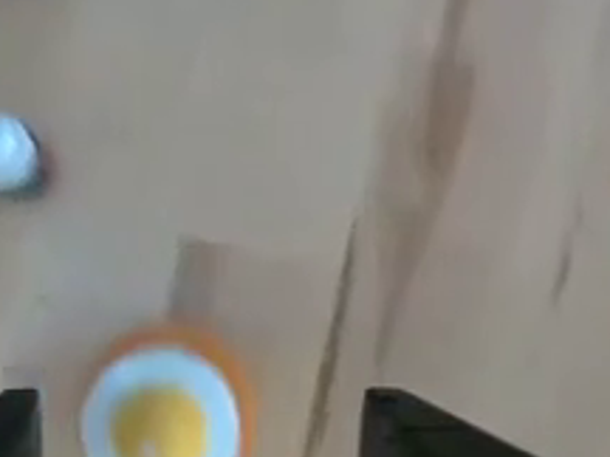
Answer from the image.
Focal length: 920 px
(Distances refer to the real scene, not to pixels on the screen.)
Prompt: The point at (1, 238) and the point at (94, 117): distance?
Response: Straight line: 0.04m.

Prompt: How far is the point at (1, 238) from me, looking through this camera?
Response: The camera is 0.25m from the point at (1, 238).

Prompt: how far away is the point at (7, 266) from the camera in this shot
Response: Maybe 0.24m.

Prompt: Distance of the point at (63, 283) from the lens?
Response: Around 0.25m.

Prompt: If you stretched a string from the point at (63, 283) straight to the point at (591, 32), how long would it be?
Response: Roughly 0.16m.

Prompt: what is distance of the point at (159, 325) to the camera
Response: Depth: 0.25m.

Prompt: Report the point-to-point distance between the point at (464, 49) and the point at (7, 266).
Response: My estimate is 0.14m.

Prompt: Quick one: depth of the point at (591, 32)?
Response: It's 0.27m away.

